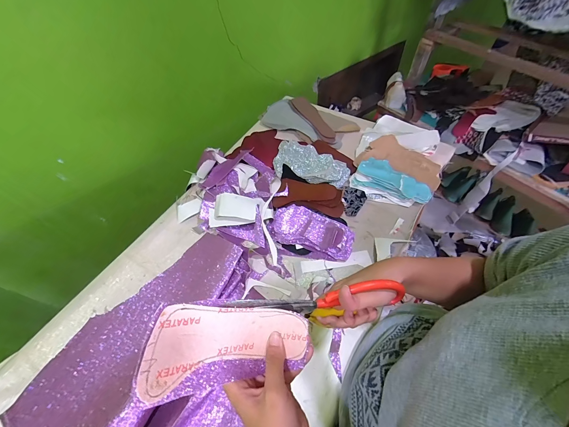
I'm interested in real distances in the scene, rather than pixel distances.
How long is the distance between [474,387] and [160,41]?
117.9 centimetres

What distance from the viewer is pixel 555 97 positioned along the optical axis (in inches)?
38.78

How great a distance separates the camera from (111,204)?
3.502 feet

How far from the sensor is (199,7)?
851 mm

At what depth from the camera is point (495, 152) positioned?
2.987ft

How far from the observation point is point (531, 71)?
846mm

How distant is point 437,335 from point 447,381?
0.150 ft

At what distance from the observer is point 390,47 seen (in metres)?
1.537

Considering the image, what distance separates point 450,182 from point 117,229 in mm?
1657

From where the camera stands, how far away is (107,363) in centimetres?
47.2

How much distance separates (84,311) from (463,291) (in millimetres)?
745

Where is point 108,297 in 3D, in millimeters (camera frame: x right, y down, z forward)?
(-407, 194, 598)

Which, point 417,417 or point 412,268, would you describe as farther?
point 412,268

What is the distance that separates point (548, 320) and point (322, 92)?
157.6 cm

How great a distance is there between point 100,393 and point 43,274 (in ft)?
3.096

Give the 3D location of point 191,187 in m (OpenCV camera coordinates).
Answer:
(-0.275, -0.076, 0.762)

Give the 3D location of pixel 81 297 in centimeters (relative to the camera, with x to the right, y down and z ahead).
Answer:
(-47.5, 19.5, 60.4)

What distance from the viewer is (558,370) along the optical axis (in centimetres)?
17.7

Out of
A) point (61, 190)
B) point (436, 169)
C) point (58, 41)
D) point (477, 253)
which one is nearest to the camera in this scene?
point (436, 169)

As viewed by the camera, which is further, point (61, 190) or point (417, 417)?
point (61, 190)

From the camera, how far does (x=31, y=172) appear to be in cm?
84.6

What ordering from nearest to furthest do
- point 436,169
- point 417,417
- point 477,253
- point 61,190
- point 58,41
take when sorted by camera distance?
point 417,417, point 436,169, point 58,41, point 61,190, point 477,253

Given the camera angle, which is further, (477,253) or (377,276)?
(477,253)
